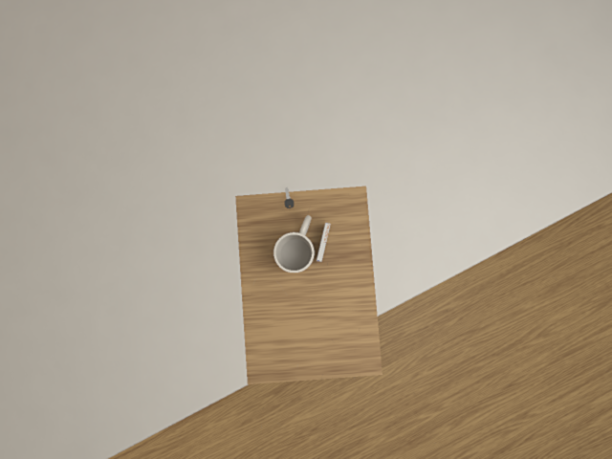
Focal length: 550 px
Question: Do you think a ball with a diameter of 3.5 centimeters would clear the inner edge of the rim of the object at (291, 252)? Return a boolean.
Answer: true

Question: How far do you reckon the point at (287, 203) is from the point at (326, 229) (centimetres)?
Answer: 10.4 centimeters

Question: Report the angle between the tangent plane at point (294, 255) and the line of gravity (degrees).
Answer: 90 degrees

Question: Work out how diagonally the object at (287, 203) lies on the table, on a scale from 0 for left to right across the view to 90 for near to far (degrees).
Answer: 81 degrees

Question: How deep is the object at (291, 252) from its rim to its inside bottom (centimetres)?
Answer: 8.7 centimeters

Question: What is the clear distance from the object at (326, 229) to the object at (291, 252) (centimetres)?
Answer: 0.7 centimeters

